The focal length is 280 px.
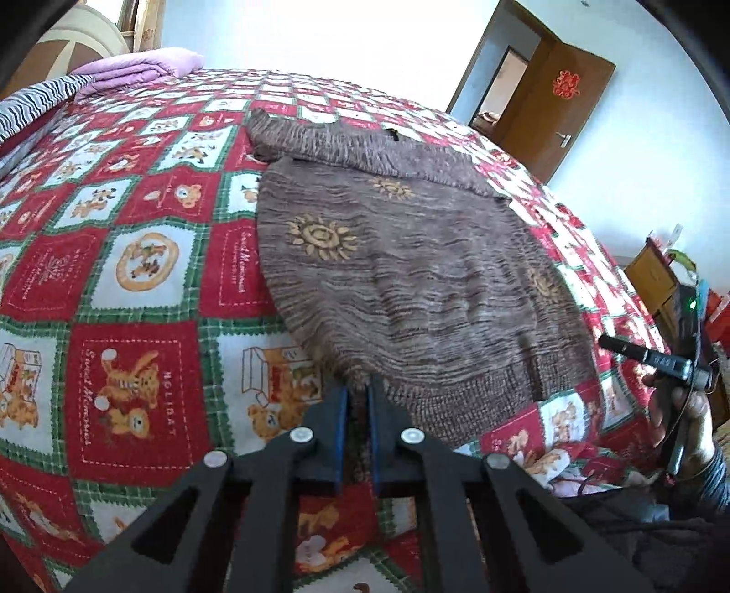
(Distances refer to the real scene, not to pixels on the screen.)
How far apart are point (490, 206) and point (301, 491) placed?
40.2 cm

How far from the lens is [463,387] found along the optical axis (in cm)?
16.2

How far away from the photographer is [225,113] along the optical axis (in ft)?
1.09

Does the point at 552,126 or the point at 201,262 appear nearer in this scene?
the point at 201,262

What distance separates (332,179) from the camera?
10.23 inches

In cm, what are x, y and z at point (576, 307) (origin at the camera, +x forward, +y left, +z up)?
(26.2, -27.0, 0.3)

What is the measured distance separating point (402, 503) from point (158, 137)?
46.1 cm

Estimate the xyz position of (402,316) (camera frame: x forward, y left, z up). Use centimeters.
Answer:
(17.3, -2.9, -0.4)

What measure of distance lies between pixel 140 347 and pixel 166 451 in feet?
0.18

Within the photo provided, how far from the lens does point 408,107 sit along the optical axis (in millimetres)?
777

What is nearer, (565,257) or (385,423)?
(385,423)

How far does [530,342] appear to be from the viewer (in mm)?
197

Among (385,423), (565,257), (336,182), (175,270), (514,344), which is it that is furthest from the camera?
(565,257)

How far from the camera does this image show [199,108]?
1.102 ft

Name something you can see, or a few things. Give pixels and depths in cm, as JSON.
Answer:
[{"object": "brown sweater", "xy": [409, 273], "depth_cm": 19.9}]

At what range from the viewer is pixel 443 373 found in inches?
6.36

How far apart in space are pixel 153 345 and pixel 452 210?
31.6 cm

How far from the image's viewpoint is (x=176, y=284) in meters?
0.14
